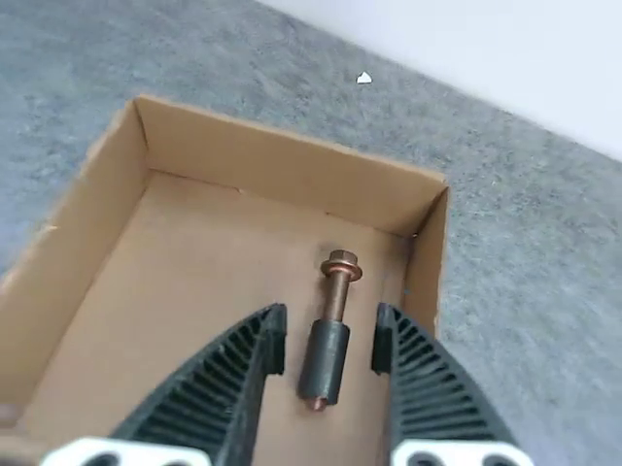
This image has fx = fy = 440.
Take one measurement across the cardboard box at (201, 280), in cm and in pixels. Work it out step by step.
True span ≈ 15.9 cm
Opposite edges: (18, 263), (436, 302)
Span in the image = √((436 − 18)² + (302 − 263)²) = 420 px
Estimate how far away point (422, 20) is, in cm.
29.5
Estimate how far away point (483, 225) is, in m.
0.257
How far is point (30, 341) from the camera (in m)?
0.174
